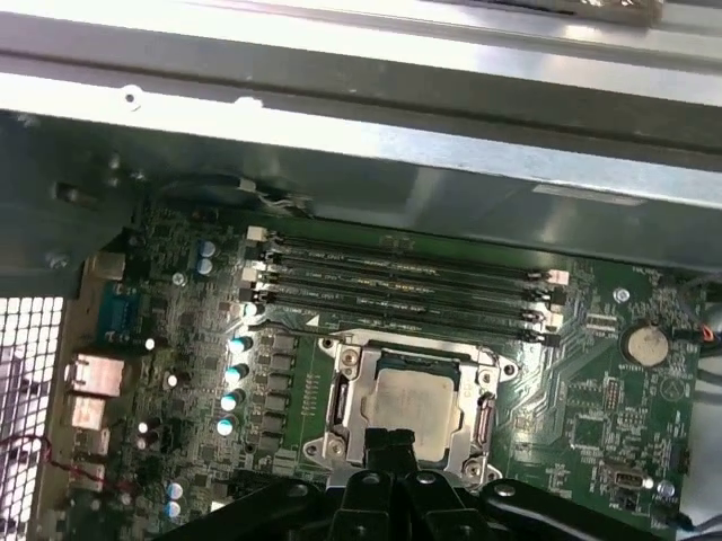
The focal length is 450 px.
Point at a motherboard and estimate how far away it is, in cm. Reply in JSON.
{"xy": [262, 337], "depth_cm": 23.2}
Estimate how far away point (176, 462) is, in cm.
23.1
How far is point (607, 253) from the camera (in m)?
0.21
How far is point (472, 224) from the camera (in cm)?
19.5
